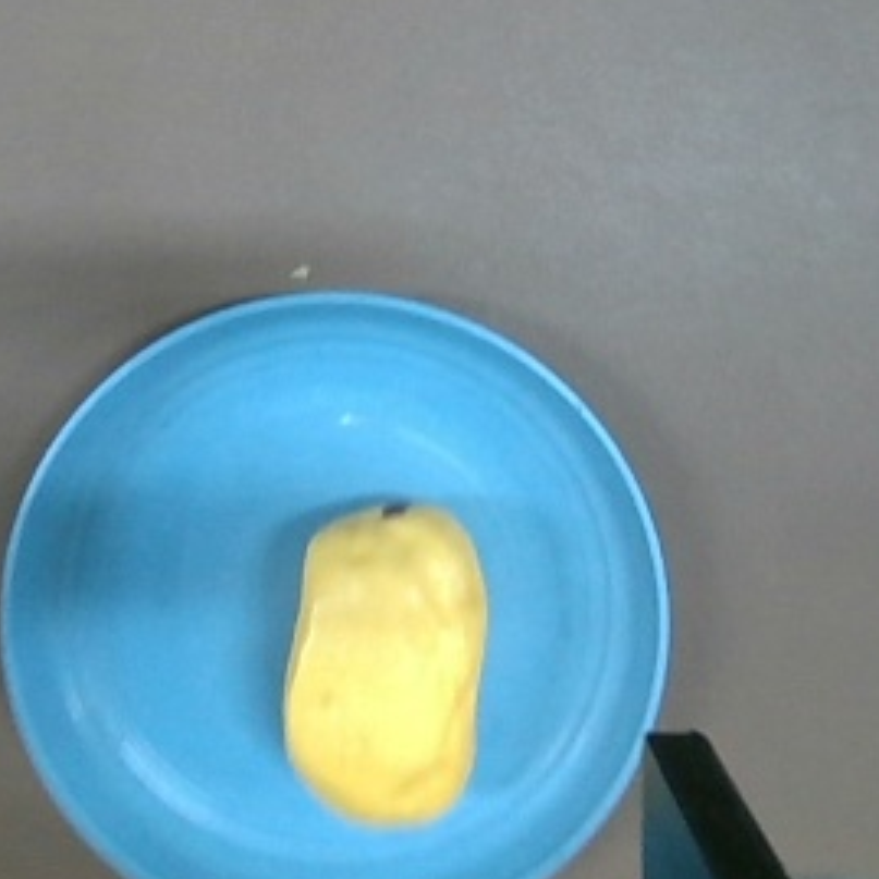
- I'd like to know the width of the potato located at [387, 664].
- roughly 5.2 cm
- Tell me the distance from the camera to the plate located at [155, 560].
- About 39.2 cm.
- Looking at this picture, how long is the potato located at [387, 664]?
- It's about 8.8 cm long.
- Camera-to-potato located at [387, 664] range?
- I'd say 33.9 cm.
